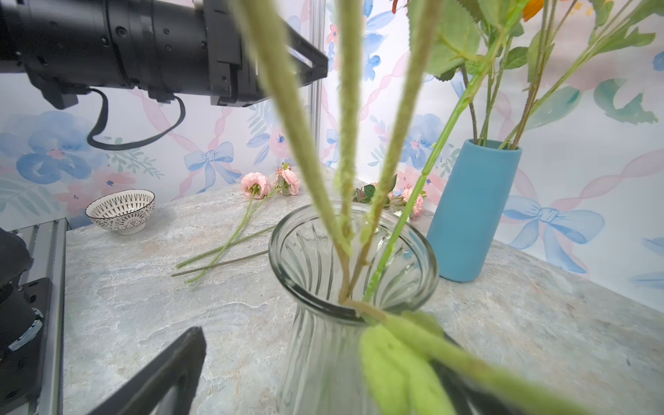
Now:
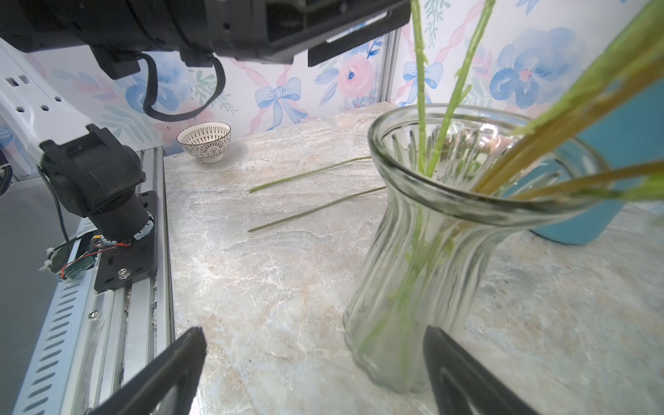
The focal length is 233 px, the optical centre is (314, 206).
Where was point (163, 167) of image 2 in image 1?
[64, 245]
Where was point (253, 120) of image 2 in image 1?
[182, 183]
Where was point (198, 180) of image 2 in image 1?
[112, 257]
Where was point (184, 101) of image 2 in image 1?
[98, 168]
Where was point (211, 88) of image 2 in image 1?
[132, 154]
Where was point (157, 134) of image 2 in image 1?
[59, 204]
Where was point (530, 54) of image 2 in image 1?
[415, 130]
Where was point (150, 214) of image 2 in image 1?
[38, 312]
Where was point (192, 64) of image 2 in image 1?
moved
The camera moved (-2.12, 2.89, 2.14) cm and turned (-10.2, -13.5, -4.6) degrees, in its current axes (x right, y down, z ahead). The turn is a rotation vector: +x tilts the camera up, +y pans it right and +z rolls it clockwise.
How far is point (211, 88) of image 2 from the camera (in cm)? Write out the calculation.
In image 1: (132, 154)
Lens distortion: small, but non-square pixels can throw off triangulation
Depth ≈ 59.0 cm
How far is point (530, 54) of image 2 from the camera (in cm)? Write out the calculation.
In image 1: (415, 130)
Lens distortion: small, but non-square pixels can throw off triangulation
Depth ≈ 47.6 cm
